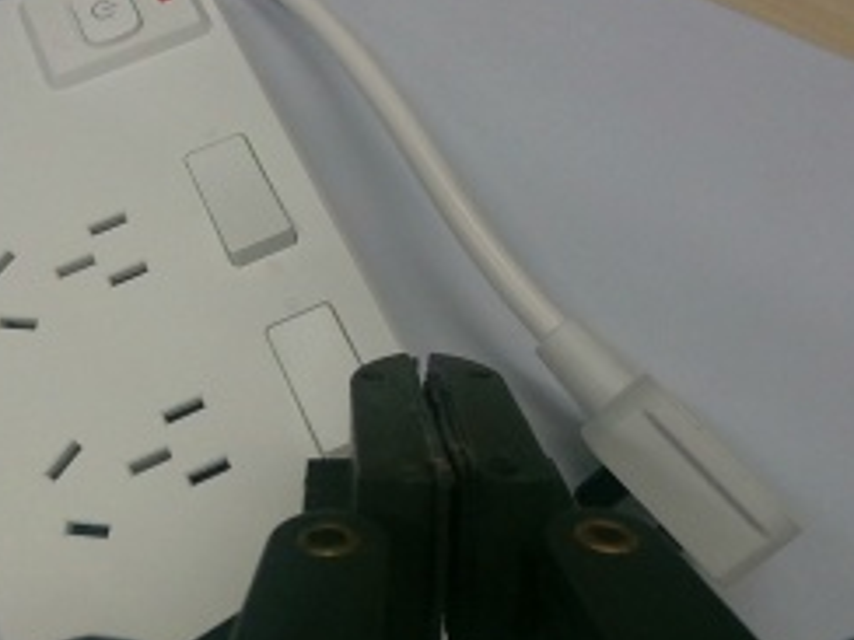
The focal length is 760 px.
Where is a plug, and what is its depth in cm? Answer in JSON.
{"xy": [649, 438], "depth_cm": 12.5}
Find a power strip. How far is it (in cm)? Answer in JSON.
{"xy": [148, 326], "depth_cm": 14.6}
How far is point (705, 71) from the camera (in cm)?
19.2
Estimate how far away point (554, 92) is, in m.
0.192
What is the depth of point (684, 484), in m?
0.123
